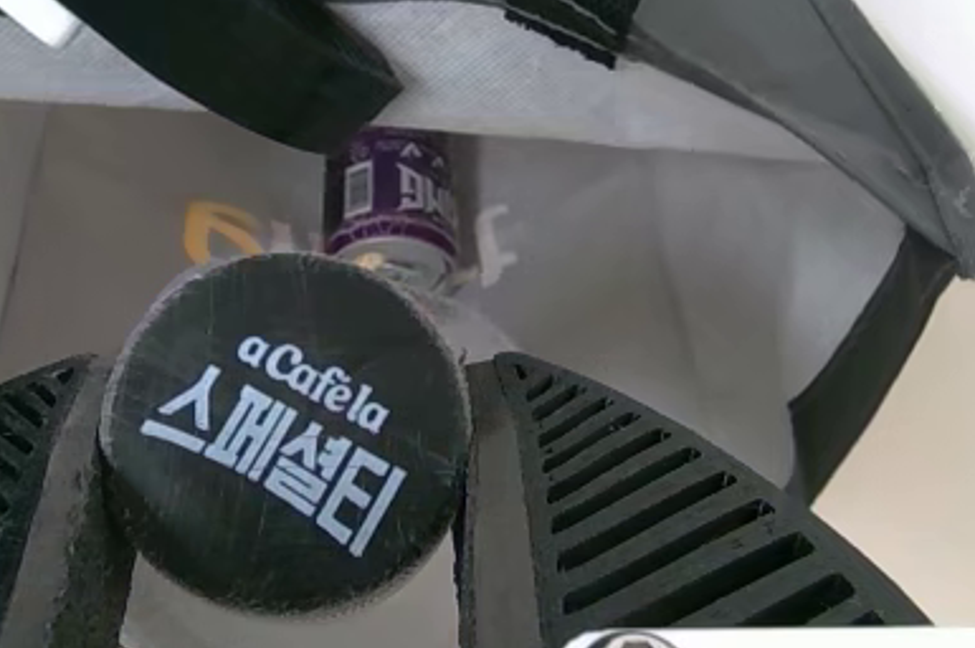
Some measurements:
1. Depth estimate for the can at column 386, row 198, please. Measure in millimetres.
402
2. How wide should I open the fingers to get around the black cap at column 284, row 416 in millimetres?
37
